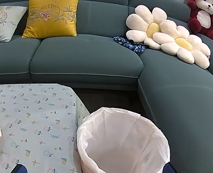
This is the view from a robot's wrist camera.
From where the picture was taken, the trash bin seen at (123, 153) is about 0.58 m away.
As for the table seen at (41, 126) and point (166, 19), the farther away is point (166, 19).
Of point (150, 61) and point (104, 30), the one sitting further away is point (104, 30).
